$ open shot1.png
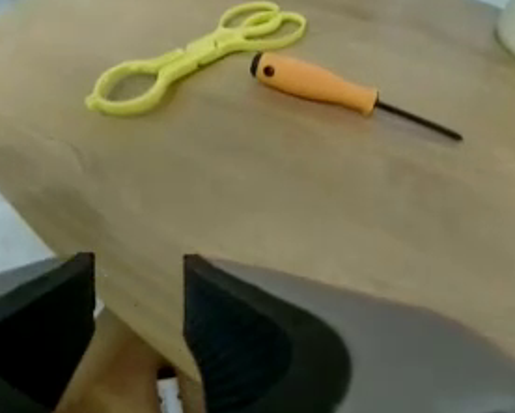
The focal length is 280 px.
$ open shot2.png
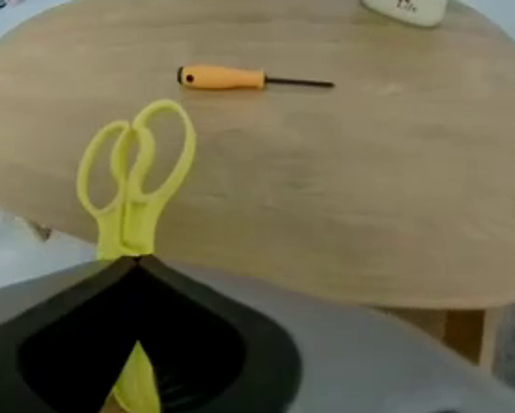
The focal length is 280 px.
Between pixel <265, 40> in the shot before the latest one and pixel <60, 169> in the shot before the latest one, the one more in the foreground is pixel <60, 169> in the shot before the latest one.
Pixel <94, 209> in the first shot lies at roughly 16.5 cm from the camera.
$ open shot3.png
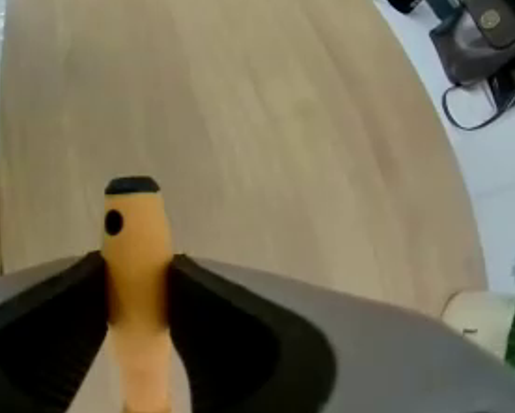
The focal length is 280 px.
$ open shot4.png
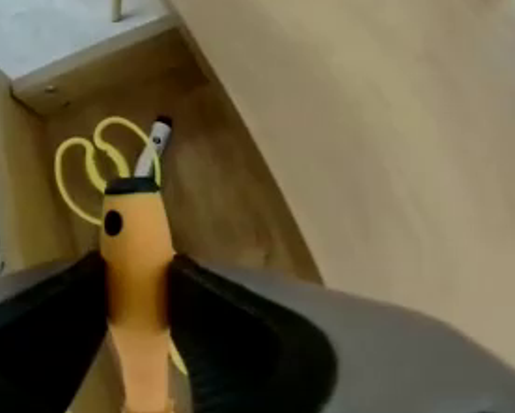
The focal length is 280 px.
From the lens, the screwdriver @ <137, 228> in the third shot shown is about 10.2 cm away.
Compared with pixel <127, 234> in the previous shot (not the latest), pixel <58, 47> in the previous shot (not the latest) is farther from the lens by 6.6 cm.
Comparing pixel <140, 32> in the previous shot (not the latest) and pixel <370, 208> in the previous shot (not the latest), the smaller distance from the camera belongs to pixel <140, 32> in the previous shot (not the latest).
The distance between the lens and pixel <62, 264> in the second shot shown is 63.3 cm.
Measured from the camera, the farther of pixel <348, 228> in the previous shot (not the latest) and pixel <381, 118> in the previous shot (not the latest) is pixel <381, 118> in the previous shot (not the latest).
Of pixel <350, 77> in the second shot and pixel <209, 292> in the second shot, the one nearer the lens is pixel <209, 292> in the second shot.
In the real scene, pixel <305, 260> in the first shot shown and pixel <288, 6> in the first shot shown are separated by 27.0 cm, point to point.
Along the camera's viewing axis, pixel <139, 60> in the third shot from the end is 31.6 cm out.
